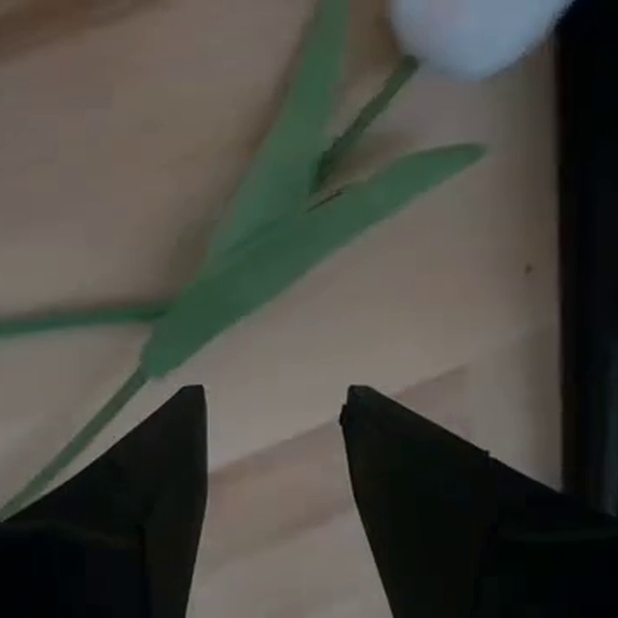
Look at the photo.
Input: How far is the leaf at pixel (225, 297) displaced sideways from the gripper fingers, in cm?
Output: 1.1 centimetres to the left to line up with the leaf at pixel (225, 297).
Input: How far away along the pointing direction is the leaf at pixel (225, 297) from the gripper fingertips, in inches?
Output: Around 2.2 inches forward.
